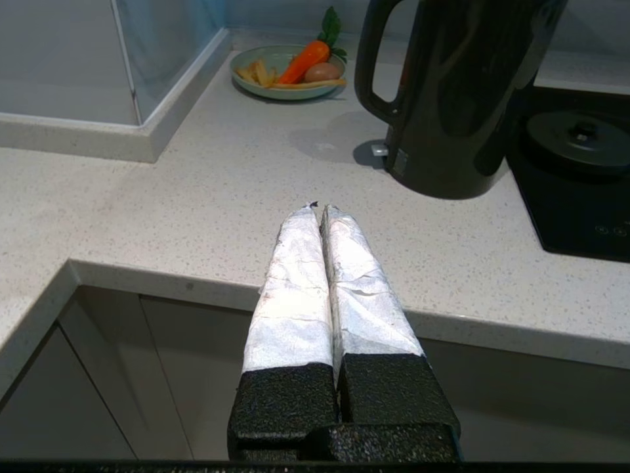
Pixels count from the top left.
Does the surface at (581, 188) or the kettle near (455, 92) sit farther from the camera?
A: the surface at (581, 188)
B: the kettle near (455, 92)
A
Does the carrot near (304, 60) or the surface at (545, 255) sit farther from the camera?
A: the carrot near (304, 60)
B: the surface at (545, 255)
A
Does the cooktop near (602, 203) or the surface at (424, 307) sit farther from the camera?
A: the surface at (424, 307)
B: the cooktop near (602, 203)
B
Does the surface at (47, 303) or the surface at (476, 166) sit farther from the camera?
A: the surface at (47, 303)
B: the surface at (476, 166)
B
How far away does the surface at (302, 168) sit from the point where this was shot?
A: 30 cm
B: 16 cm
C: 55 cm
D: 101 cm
C
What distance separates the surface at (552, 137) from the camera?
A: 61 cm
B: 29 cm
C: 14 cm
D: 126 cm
A
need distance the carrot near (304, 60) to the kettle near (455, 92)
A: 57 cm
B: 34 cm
B
